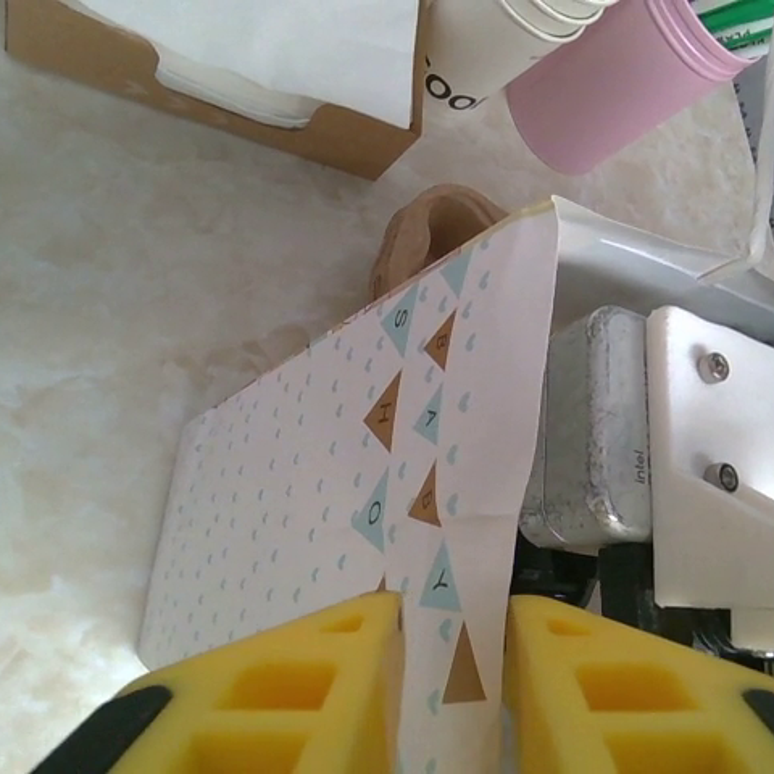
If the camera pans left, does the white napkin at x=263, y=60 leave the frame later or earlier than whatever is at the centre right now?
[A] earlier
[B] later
B
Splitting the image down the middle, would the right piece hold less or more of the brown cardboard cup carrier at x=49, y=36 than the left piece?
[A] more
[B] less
B
